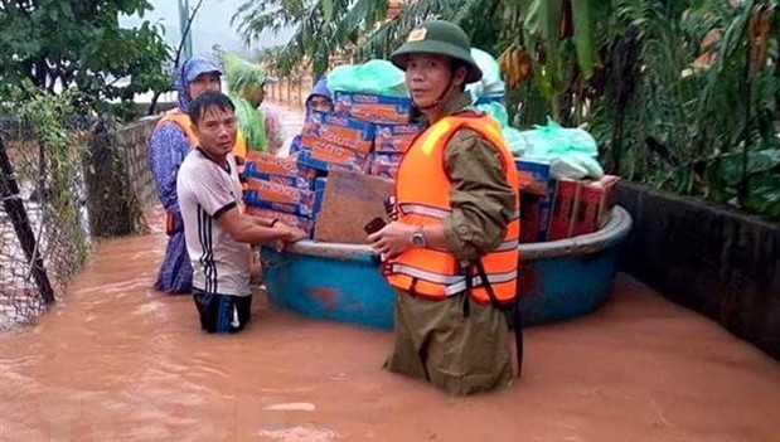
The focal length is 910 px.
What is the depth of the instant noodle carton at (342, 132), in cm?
495.3
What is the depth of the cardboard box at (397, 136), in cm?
485.9
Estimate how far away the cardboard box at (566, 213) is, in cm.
521.1
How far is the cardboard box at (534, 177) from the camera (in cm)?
495.3
